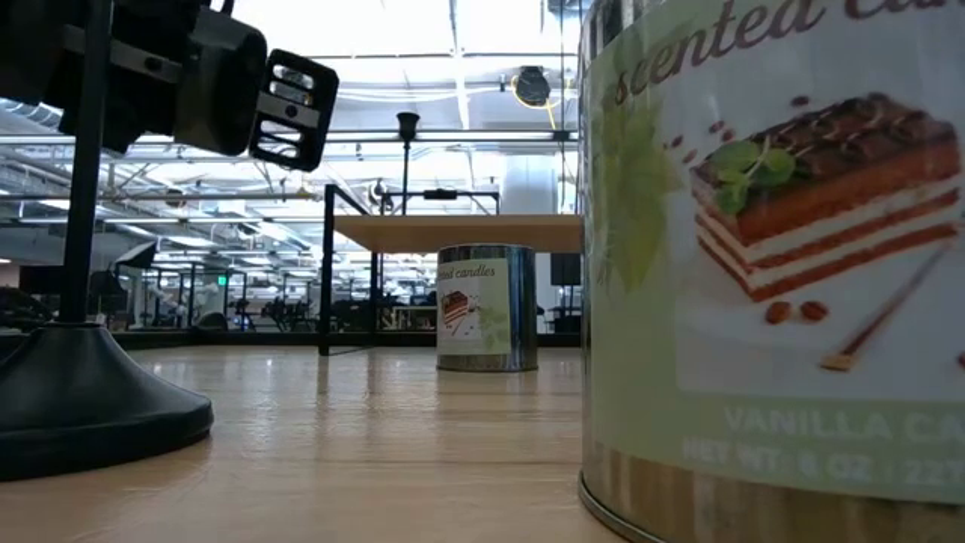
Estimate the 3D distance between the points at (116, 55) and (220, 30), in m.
0.045
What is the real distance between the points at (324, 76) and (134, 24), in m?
0.082
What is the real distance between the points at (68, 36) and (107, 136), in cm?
13.0
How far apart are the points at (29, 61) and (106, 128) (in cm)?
17.6
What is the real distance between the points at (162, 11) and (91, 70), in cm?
4.1
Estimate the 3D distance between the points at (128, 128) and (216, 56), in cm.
15.8
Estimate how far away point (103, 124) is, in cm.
30.6
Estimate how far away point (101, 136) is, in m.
0.307
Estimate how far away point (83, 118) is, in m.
0.300
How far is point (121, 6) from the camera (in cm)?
21.8
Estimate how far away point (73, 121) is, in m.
0.298
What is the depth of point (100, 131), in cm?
30.6
